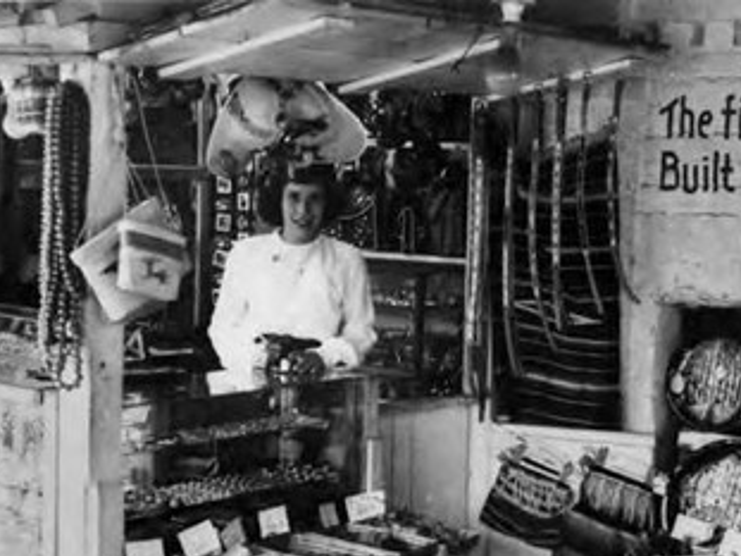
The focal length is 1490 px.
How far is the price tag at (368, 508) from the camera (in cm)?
434.8
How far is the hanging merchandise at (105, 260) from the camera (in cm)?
349.0
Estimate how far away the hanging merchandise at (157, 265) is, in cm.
349.4
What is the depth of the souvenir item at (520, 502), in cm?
466.4
